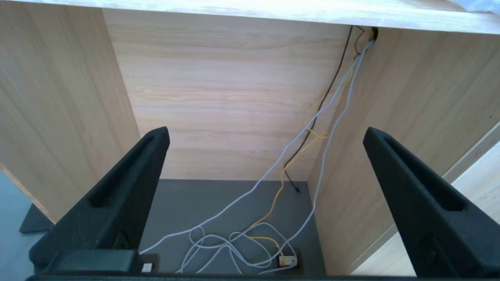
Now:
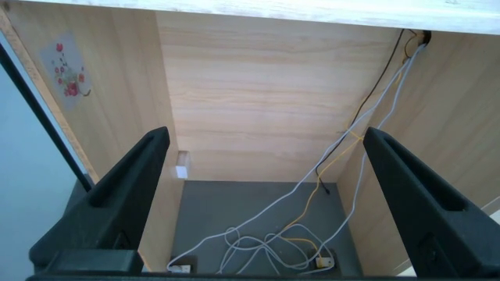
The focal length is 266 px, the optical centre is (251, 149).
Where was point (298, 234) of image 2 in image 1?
[262, 232]
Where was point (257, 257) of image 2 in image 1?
[219, 255]
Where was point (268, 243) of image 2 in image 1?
[232, 242]
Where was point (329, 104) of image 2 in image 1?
[288, 101]
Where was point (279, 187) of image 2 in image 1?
[248, 186]
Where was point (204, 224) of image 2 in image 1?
[169, 222]
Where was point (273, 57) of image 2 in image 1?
[226, 54]
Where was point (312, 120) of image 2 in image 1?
[273, 118]
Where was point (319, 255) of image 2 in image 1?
[281, 253]
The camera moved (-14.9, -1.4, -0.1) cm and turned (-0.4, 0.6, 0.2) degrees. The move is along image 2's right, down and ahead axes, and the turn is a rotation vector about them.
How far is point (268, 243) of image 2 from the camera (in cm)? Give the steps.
In image 1: (232, 242)
Lens distortion: small
Corrected for the turn = (232, 242) rotated by (0.4, -0.6, -0.2) degrees = (230, 240)
Disparity in x = 230 - 268 = -38 px
Pixels from centre = 230 - 251 = -21 px
Depth = (focal length · move right - pixels from centre · move ahead) / disparity = (266 · (-14.9) - (-21) · (-0.1)) / (-38) = (-3963.4 - 2.1) / (-38) = -3965.5 / (-38) = 104.4 cm
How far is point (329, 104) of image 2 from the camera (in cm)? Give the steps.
In image 1: (288, 101)
Lens distortion: small
Corrected for the turn = (288, 101) rotated by (0.4, -0.6, -0.2) degrees = (285, 99)
Disparity in x = 285 - 329 = -44 px
Pixels from centre = 285 - 251 = 34 px
Depth = (focal length · move right - pixels from centre · move ahead) / disparity = (266 · (-14.9) - 34 · (-0.1)) / (-44) = (-3963.4 - (-3.4)) / (-44) = -3960 / (-44) = 90.0 cm
